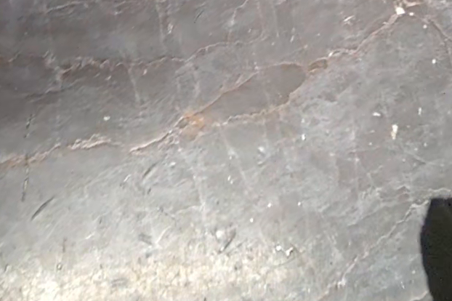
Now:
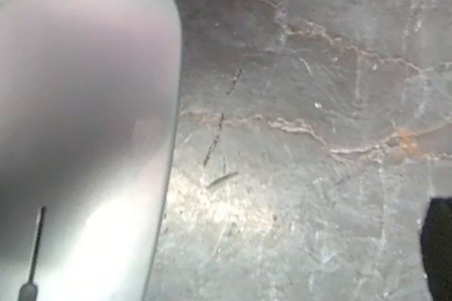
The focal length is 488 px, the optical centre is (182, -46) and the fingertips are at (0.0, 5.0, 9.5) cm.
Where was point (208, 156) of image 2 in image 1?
[24, 193]
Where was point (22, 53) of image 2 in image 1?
out of view
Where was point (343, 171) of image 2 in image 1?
[147, 161]
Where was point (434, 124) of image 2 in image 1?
[212, 97]
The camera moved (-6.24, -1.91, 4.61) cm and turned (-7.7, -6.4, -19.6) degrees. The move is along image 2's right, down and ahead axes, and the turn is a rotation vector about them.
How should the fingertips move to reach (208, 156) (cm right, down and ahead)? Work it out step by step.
Same point in image 1: (24, 193)
Lens distortion: small
Corrected for the turn = (24, 193) rotated by (7.7, 6.4, 19.6) degrees = (33, 59)
Parallax in x = 33 − 208 = -175 px
Pixels from centre = 33 − 182 = -149 px
Depth = (focal length × move right − pixels from centre × move ahead) / parallax = (488 × (-6.24) − (-149) × 4.61) / (-175) = (-3045.12 − (-686.89)) / (-175) = -2358.23 / (-175) = 13.5 cm
Right of the camera ≈ 0.7 cm
Down from the camera ≈ 5.2 cm
Offset = (right, down, depth) − fingertips = (0.7, 5.2, 13.5) − (0.0, 5.0, 9.5) = (0.7, 0.2, 4.0) cm
Would closing now pinch that exact spot? no
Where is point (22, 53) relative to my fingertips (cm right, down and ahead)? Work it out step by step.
Same point in image 1: out of view, so can't triangulate
Depth ≈ 10.5 cm
Right of the camera = (x − centre x) × depth / focal length = (22 − 182) × 10.5 / 488 = -3.4 cm
Down from the camera = (y − centre y) × depth / focal length = (53 − (-46)) × 10.5 / 488 = 2.1 cm
Offset = (right, down, depth) − fingertips = (-3.4, 2.1, 10.5) − (0.0, 5.0, 9.5) = (-3.4, -2.9, 1.0) cm
Would closing now pinch that exact spot? no
